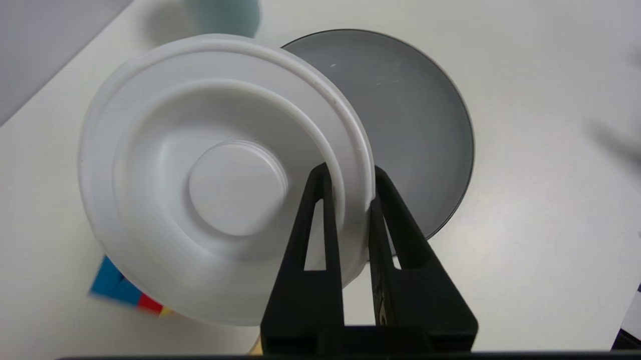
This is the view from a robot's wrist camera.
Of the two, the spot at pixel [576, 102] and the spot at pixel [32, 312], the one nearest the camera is the spot at pixel [32, 312].
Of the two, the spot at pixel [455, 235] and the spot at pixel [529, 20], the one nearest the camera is the spot at pixel [455, 235].
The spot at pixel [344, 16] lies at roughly 35.6 cm from the camera.
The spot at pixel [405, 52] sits 32.6 cm from the camera.
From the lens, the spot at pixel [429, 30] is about 35.3 cm away.
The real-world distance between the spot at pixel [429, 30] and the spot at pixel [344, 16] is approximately 9.5 cm.
